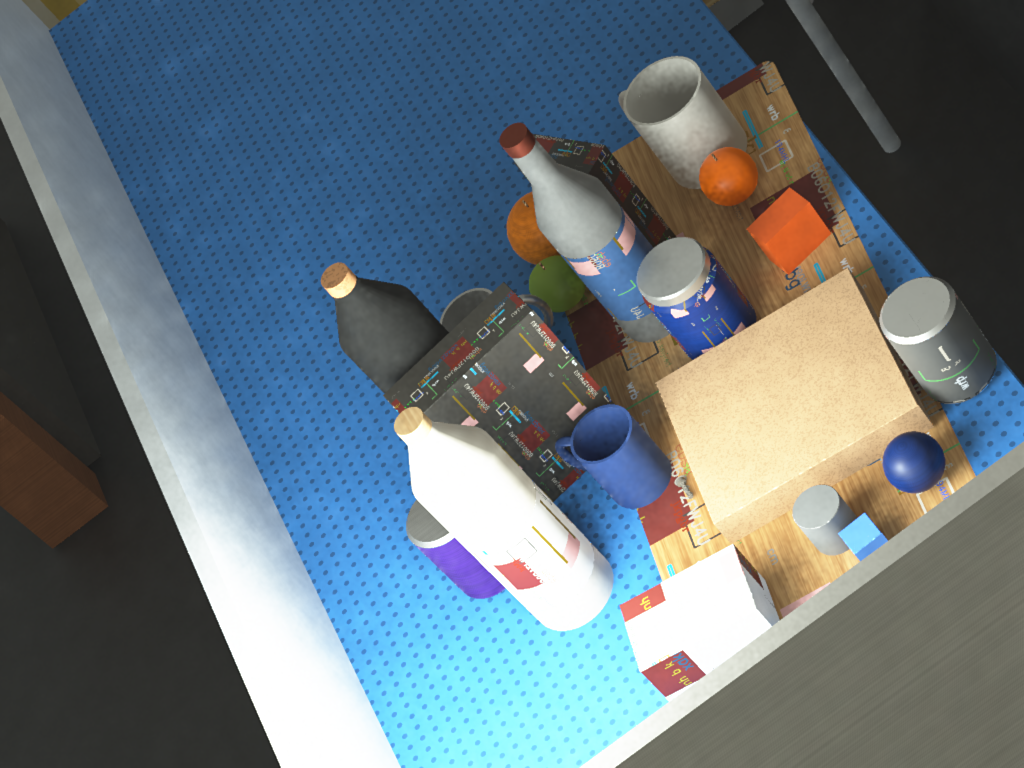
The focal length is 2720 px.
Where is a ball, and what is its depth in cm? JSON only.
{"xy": [913, 462], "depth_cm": 245.0}
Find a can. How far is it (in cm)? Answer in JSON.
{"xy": [938, 340], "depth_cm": 245.2}
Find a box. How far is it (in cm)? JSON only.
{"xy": [697, 620], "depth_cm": 244.9}
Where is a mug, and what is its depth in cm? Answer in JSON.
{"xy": [618, 456], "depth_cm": 259.2}
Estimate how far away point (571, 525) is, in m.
2.571
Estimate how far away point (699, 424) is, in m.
2.619
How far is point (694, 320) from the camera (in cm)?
264.5
